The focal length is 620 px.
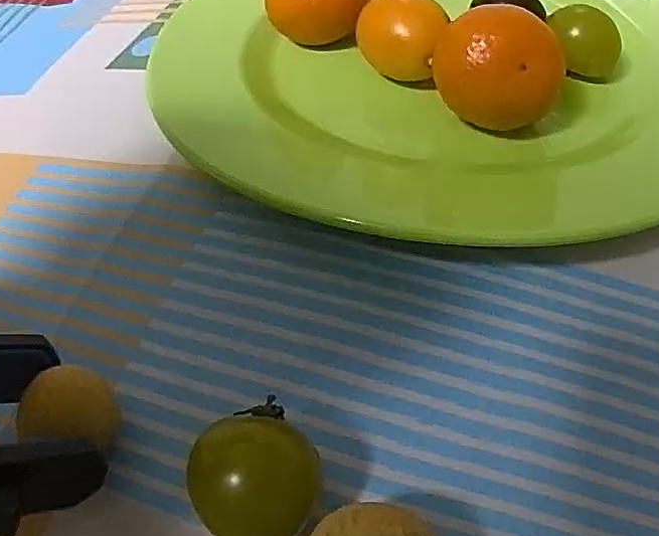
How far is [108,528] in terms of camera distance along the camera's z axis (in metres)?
0.130

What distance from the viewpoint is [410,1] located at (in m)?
0.196

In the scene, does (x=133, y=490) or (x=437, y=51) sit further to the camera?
(x=437, y=51)

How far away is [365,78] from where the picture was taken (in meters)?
0.215

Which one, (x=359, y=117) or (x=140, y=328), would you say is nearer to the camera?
(x=140, y=328)

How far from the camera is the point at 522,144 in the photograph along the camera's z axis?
0.611 ft

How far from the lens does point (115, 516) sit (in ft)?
0.434

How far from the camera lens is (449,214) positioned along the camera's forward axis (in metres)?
0.156

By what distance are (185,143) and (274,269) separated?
49 mm

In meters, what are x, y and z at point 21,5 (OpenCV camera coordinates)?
(-0.183, -0.169, 0.320)

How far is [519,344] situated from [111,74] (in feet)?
0.667

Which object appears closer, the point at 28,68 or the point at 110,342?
the point at 110,342

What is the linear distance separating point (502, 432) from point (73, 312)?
123 millimetres

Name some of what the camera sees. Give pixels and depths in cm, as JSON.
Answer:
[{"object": "green tomato", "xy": [255, 478], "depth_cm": 11.2}, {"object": "plate", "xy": [563, 191], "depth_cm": 16.1}]

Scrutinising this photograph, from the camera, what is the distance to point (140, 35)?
0.269m

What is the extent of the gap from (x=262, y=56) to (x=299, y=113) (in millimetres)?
39

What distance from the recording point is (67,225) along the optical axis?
0.638 feet

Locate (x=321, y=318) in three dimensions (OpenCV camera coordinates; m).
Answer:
(-0.002, 0.013, 0.160)
